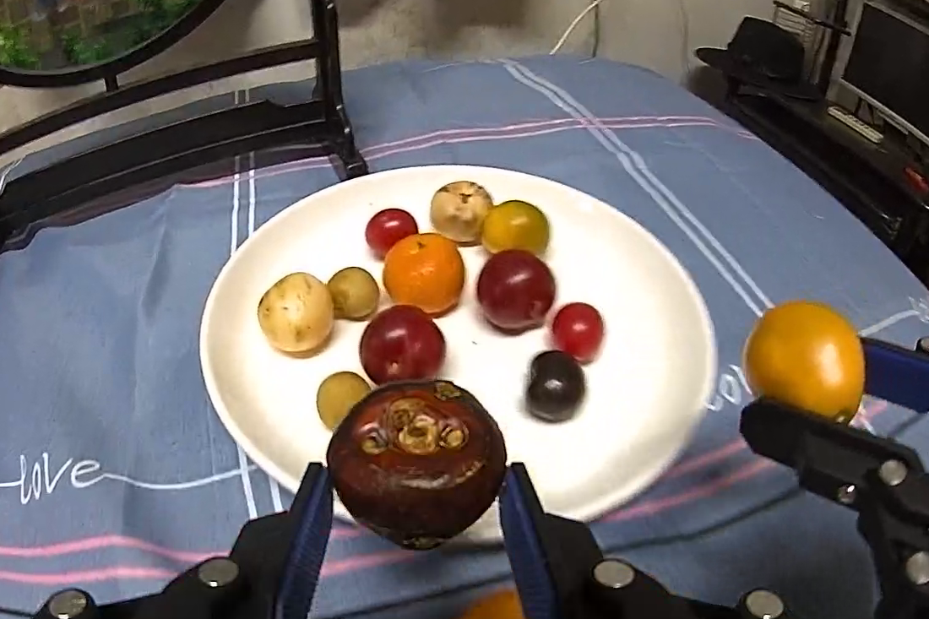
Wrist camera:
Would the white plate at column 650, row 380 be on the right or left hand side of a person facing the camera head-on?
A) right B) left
B
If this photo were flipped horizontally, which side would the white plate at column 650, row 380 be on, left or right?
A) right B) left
B
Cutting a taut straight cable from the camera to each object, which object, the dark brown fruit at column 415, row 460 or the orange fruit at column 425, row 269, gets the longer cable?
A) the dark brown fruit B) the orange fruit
B
